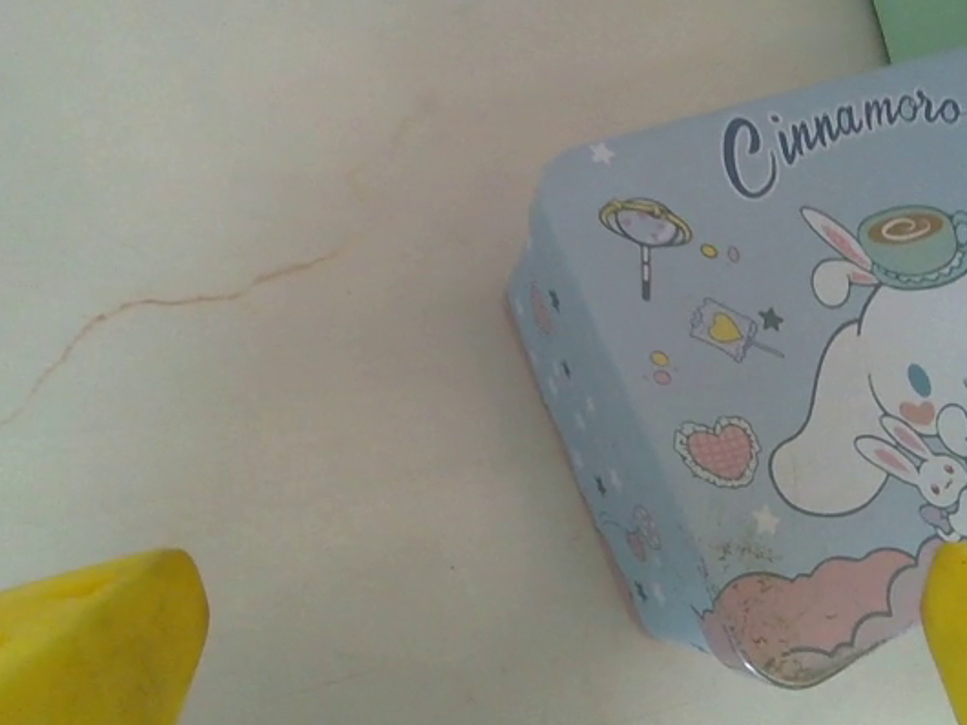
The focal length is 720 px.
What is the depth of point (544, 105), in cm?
26.9
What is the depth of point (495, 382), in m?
0.23
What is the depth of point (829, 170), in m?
0.19
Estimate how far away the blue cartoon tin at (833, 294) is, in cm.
17.3
